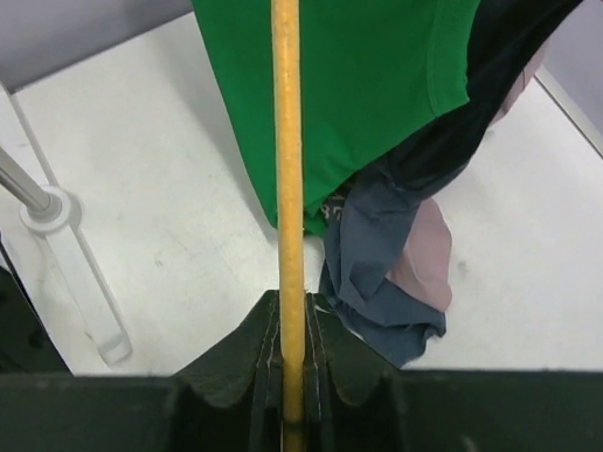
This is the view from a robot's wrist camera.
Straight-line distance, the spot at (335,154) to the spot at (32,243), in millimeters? around 356 millimeters
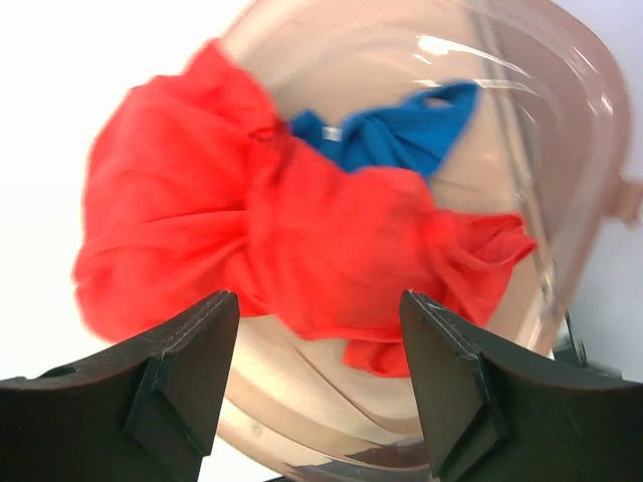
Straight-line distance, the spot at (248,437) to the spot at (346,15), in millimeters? around 370 millimeters
